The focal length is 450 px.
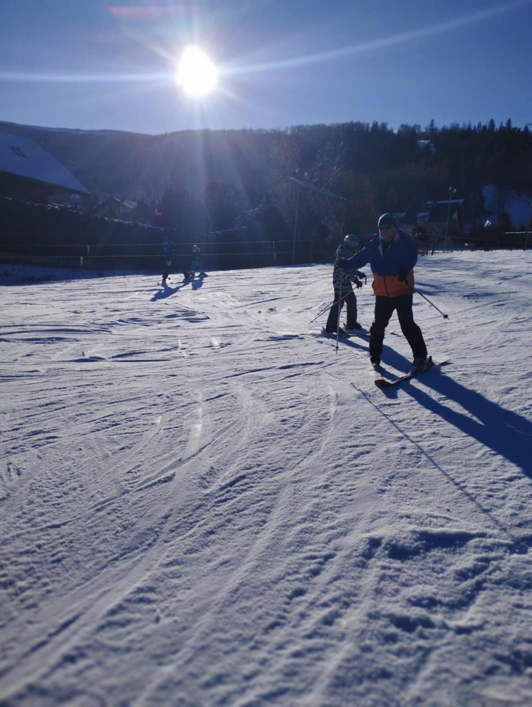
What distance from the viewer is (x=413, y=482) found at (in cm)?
278

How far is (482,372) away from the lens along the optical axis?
16.4ft

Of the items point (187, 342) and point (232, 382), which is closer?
point (232, 382)

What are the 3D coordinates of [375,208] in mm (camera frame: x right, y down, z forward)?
(10499, -13981, 43219)

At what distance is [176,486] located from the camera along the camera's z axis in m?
2.82

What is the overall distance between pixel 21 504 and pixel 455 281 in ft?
43.7

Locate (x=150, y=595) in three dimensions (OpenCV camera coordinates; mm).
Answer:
(-500, 1041, 1938)

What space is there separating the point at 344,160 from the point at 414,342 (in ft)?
158

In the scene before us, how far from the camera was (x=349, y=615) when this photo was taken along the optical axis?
5.94 ft

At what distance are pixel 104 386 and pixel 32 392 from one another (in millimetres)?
712

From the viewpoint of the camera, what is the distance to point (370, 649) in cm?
166

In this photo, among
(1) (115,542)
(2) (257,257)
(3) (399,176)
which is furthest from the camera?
(3) (399,176)

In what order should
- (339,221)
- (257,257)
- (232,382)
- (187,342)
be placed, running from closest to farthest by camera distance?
(232,382) < (187,342) < (257,257) < (339,221)

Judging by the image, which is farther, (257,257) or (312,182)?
(312,182)

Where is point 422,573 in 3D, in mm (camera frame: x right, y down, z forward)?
(706, 991, 2027)

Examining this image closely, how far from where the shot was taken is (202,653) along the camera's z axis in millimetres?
1658

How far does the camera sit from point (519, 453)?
10.2 feet

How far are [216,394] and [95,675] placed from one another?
3.07 meters

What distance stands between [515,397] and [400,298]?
1491 mm

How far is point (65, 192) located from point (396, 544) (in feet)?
118

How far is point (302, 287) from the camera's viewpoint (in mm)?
13945

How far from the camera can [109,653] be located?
1663 mm

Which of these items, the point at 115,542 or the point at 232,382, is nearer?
the point at 115,542
